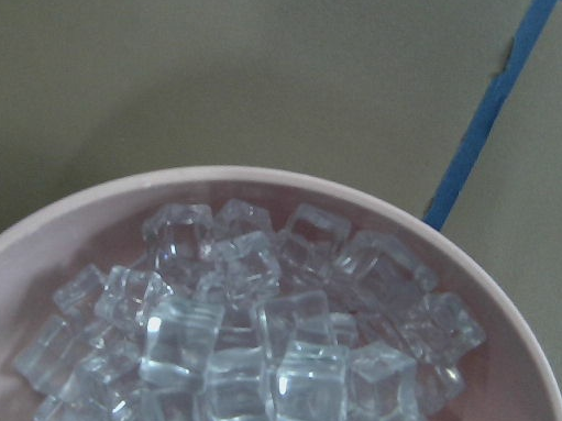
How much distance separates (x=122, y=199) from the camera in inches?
5.59

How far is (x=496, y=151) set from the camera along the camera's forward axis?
0.775 feet

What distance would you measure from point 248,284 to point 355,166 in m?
0.09

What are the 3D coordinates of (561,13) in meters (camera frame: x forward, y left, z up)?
(0.228, -0.124, 0.087)

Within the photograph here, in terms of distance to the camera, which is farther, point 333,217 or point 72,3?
point 72,3

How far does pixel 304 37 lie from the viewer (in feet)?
0.73

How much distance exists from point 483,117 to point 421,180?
39mm

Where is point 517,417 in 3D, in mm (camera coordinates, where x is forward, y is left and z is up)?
(164, -74, -65)

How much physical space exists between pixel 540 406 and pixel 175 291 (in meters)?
0.12

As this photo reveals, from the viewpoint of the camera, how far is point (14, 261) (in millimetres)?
145

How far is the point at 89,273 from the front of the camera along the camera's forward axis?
19.4 cm

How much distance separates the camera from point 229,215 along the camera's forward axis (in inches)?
7.38

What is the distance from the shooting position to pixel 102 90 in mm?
220

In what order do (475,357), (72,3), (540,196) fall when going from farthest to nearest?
(540,196) → (72,3) → (475,357)

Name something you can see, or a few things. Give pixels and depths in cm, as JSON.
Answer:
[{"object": "ice", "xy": [233, 352], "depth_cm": 17.6}, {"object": "pink bowl", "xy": [37, 232], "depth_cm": 13.2}]

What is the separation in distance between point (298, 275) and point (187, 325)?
0.136 feet

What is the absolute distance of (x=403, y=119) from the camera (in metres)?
0.23

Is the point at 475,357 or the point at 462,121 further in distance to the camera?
the point at 462,121
